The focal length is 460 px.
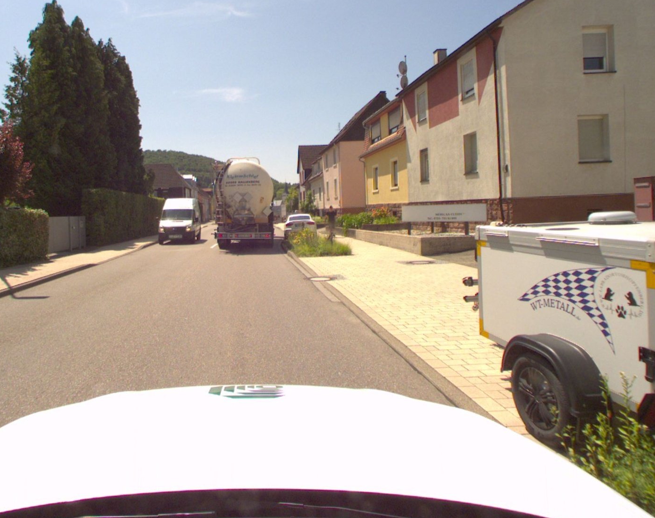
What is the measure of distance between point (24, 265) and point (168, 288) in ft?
20.8

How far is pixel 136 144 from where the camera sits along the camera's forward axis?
29988mm

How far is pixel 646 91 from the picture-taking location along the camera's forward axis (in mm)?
15764

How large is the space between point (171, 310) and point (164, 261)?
8444mm

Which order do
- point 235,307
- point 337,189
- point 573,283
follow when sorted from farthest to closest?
point 337,189
point 235,307
point 573,283

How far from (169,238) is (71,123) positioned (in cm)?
770

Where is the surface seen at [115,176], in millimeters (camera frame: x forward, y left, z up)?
(25075, 12663, 4740)

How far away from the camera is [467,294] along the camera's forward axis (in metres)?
4.64

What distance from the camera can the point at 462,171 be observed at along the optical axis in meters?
18.4

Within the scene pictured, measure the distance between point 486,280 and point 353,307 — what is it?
3.39 m

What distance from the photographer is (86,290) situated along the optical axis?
354 inches

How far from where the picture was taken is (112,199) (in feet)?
69.6

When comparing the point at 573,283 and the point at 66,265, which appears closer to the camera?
the point at 573,283

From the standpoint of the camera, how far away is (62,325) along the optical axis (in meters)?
6.02

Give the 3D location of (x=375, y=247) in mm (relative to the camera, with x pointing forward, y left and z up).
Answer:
(18053, -1656, 464)

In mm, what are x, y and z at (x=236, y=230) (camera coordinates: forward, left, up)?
(18185, 3792, 1141)

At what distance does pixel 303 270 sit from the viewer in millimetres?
12425

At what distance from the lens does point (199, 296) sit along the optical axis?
27.2 ft

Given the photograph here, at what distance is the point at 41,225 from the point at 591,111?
18.0 meters

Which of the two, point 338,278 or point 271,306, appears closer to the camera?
point 271,306

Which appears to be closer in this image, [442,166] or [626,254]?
[626,254]

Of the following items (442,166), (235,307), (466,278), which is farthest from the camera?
(442,166)

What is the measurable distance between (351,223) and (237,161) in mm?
9325
